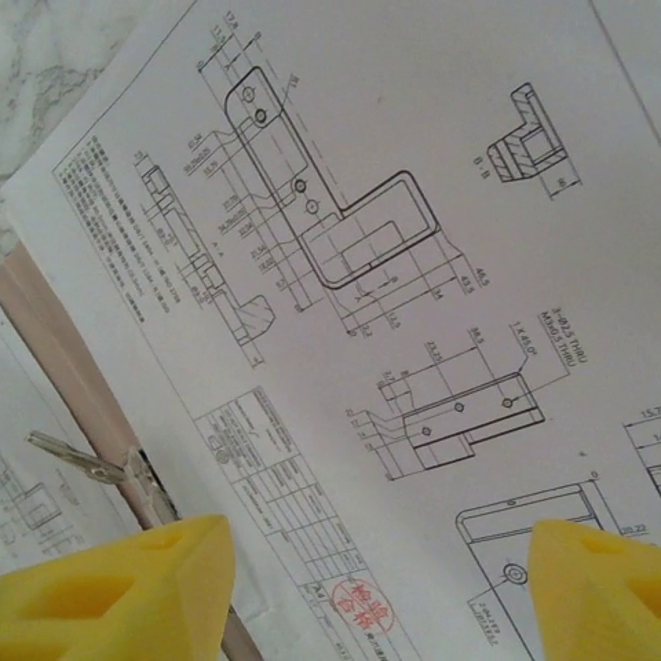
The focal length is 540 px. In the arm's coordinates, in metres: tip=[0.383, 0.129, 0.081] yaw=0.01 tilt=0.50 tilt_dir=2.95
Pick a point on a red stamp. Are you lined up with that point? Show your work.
Red stamp: at (361, 605)
Where the gripper would land: (500, 395)
Offset right in the picture ≈ -0.046 m
Offset up in the picture ≈ -0.100 m
Picture right, in the arm's axes = (cos(yaw), sin(yaw)) = (cos(0.01), sin(0.01)) = (1.000, 0.010)
Picture up, in the arm's axes = (-sin(yaw), cos(yaw)) = (-0.010, 1.000)
Move = offset right * picture right + offset up * picture up = -0.046 * (1.000, 0.010) + (-0.100) * (-0.010, 1.000) = (-0.045, -0.100) m
Target = tip + move = (0.383, 0.129) + (-0.045, -0.100) = (0.338, 0.029) m
Length of the move = sqrt((-0.045)^2 + (-0.100)^2) = 0.110 m
Lined up (within 0.02 m)? 0.110 >= 0.02, so no
